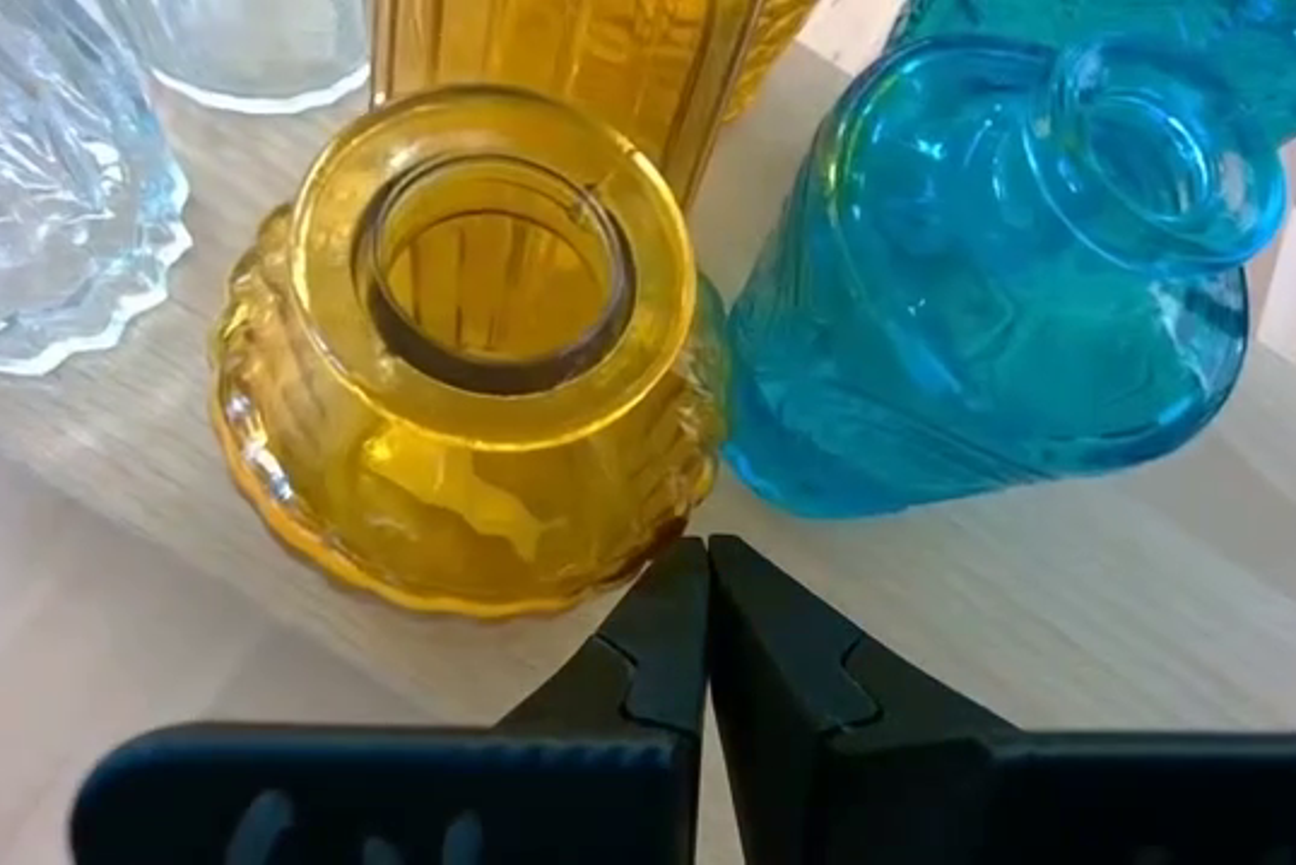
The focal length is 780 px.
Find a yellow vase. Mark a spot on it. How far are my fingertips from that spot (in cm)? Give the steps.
Where the fingertips would meet: pixel (713, 574), depth ≈ 11.0 cm
Yellow vase: pixel (468, 355), depth ≈ 8.6 cm
Forward = object depth - fingertip depth = 8.6 - 11.0 = -2.4 cm
Right of the fingertips ≈ -2.9 cm
Down from the fingertips ≈ -2.8 cm
Total distance = √(forward² + right² + down²) = √((-2.4)² + (-2.9)² + (-2.8)²) = 4.7 cm
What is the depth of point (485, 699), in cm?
14.9
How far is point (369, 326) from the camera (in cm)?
8.5
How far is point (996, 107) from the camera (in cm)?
10.1
